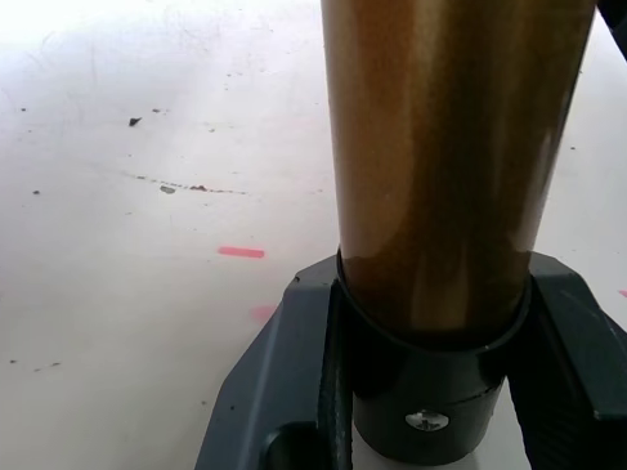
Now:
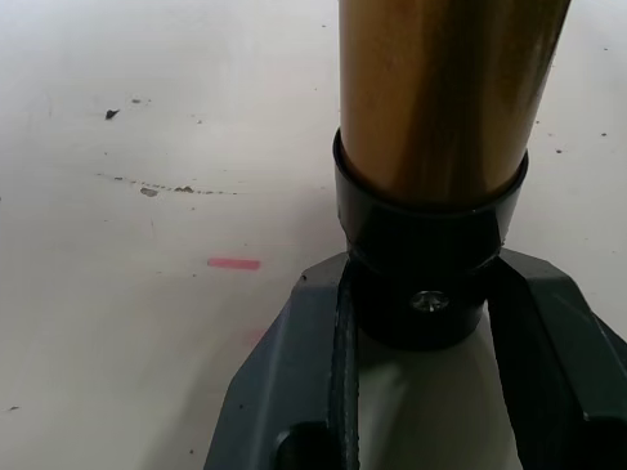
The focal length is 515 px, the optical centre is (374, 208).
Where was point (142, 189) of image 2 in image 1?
[161, 187]
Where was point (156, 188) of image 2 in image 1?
[174, 186]
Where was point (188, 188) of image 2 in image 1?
[202, 187]
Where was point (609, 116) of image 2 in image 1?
[578, 132]
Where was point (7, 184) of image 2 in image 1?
[44, 180]
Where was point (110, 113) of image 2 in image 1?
[132, 121]
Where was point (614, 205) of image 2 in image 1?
[576, 209]
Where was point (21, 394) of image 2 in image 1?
[64, 355]
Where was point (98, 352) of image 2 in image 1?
[127, 322]
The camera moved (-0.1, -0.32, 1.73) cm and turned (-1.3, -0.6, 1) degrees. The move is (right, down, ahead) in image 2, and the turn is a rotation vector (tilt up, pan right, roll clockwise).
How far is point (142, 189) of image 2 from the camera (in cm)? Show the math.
Same point in image 1: (161, 187)
Lens distortion: small
Without the rotation = (161, 187) rotated by (1.3, 0.6, -1) degrees = (167, 179)
Parallax in x = 167 − 142 = 25 px
Pixels from centre = 167 − 374 = -207 px
Depth = (focal length × move right − pixels from centre × move ahead) ÷ parallax = (515 × (-0.1) − (-207) × 1.73) ÷ 25 = (-51.5 − (-358.11)) ÷ 25 = 306.61 ÷ 25 = 12.3 cm
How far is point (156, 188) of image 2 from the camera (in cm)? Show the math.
Same point in image 1: (174, 186)
Lens distortion: small
Without the rotation = (174, 186) rotated by (1.3, 0.6, -1) degrees = (180, 178)
Parallax in x = 180 − 156 = 24 px
Pixels from centre = 180 − 374 = -194 px
Depth = (focal length × move right − pixels from centre × move ahead) ÷ parallax = (515 × (-0.1) − (-194) × 1.73) ÷ 24 = (-51.5 − (-335.62)) ÷ 24 = 284.12 ÷ 24 = 11.8 cm
